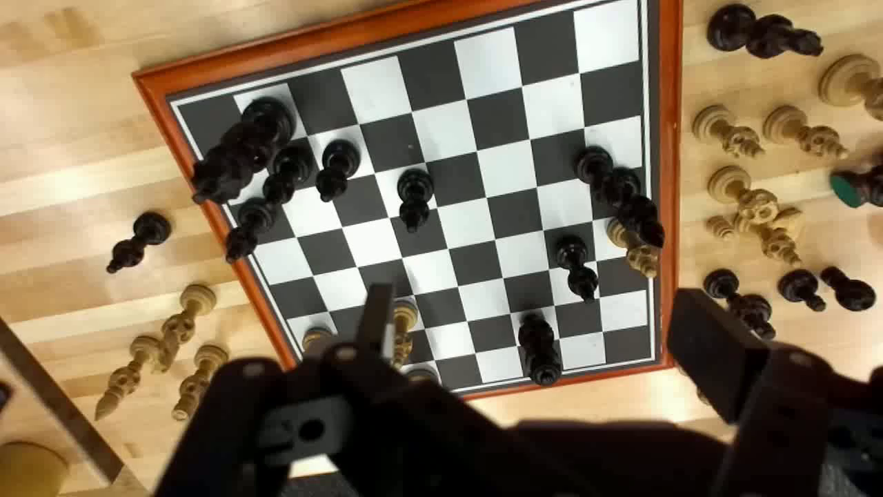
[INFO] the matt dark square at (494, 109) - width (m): 0.038
